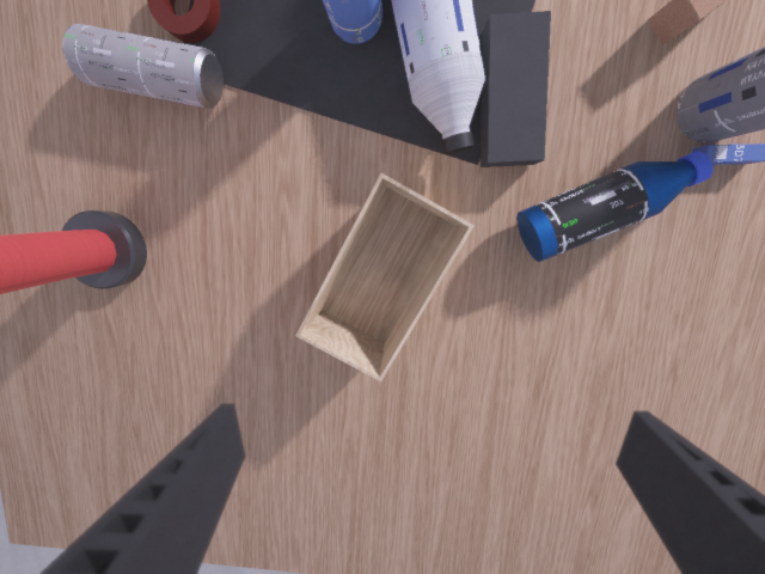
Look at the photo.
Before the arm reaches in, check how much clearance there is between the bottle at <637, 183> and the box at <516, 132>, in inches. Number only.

1.5

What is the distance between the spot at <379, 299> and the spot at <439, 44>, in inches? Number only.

10.0

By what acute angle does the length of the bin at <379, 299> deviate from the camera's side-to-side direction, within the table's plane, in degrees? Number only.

61

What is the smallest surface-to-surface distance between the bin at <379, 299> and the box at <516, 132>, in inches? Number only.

2.5

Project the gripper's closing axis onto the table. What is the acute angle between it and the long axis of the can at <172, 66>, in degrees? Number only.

11

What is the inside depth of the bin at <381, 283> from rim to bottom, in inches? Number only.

3.7

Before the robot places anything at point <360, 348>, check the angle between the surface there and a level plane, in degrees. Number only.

90

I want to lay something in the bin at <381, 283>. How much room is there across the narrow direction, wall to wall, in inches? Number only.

3.4

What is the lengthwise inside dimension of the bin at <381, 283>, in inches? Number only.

6.3

